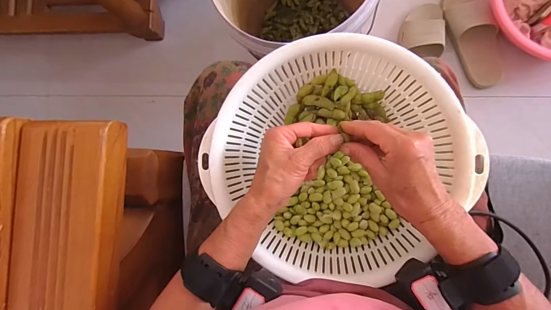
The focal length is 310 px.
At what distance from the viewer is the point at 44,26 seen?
929 millimetres

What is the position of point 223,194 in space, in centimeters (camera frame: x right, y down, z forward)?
(-6.0, 4.6, 35.9)

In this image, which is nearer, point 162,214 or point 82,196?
point 82,196

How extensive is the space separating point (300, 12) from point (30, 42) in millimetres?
825

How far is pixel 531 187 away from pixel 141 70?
0.99 meters

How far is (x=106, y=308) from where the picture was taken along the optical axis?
0.34m

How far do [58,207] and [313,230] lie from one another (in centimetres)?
29.3

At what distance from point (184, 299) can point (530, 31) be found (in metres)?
0.89

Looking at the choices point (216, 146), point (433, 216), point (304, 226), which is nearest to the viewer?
point (433, 216)

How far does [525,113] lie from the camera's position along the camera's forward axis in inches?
29.26

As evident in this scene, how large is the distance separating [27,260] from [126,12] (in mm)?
639

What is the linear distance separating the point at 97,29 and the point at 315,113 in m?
0.87

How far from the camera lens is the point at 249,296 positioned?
0.30 metres

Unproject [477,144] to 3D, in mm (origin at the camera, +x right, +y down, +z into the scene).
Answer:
(204, -11, 313)

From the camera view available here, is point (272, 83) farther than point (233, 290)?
Yes

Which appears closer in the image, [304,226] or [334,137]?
[334,137]

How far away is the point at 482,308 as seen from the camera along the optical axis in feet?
0.89

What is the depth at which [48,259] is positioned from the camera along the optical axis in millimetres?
335

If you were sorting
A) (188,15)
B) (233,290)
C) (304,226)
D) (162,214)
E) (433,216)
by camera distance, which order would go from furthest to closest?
(188,15)
(162,214)
(304,226)
(233,290)
(433,216)

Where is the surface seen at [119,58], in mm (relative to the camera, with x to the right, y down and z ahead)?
(-490, -301, 971)

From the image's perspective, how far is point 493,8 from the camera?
70.3 cm

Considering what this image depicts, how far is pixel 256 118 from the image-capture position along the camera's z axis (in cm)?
40.3

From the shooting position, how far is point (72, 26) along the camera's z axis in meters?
0.93
